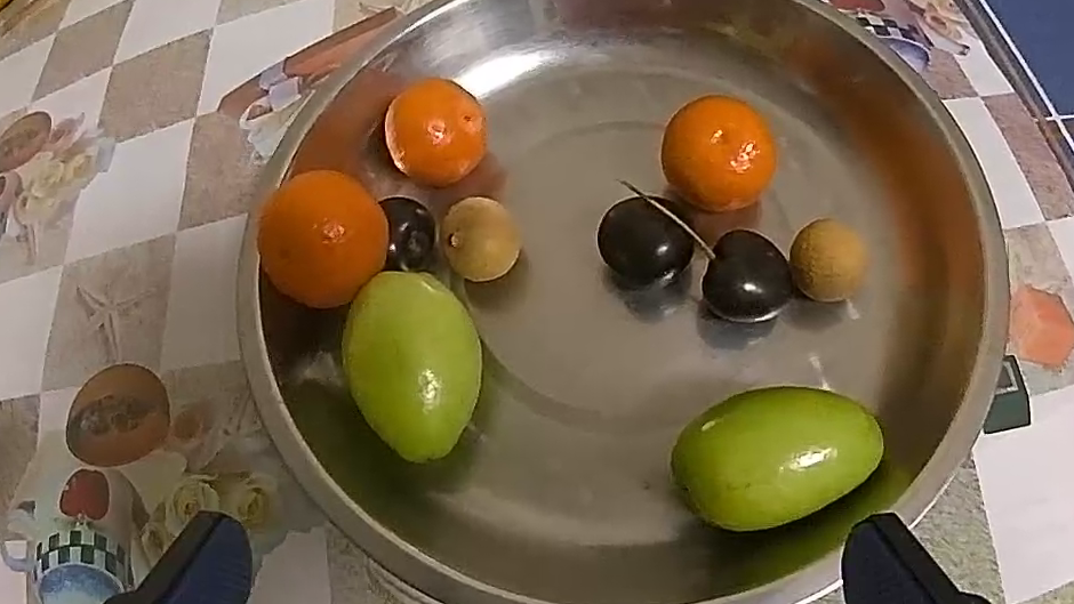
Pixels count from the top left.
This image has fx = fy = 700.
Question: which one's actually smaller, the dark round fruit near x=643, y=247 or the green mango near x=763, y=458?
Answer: The dark round fruit

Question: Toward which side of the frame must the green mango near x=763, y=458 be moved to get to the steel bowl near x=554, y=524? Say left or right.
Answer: Left

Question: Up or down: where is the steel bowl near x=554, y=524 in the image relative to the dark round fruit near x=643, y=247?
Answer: Down

